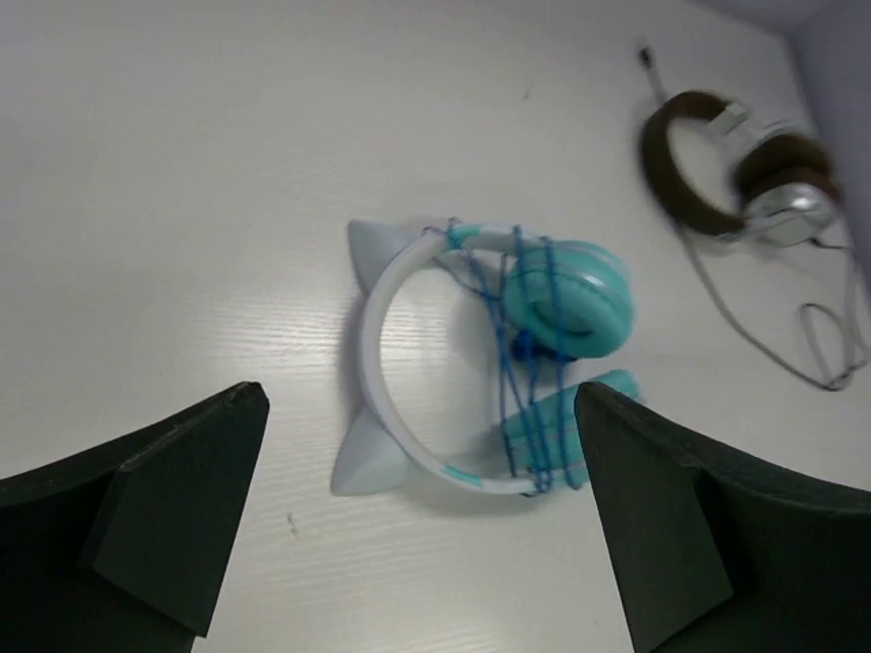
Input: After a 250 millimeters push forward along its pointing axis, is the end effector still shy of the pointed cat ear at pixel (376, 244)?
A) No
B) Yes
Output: A
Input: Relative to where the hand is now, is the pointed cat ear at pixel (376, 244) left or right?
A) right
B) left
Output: B
